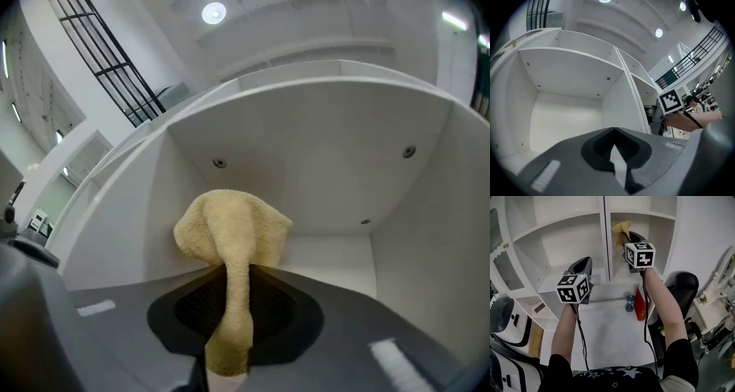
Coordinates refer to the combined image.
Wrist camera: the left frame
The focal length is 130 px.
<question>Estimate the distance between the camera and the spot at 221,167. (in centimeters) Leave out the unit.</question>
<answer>14.4</answer>
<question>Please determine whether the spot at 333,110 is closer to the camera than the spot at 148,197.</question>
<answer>yes</answer>
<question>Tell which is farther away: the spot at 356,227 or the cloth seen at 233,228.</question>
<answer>spot at 356,227</answer>
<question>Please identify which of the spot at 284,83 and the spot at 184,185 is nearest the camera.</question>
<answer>spot at 284,83</answer>
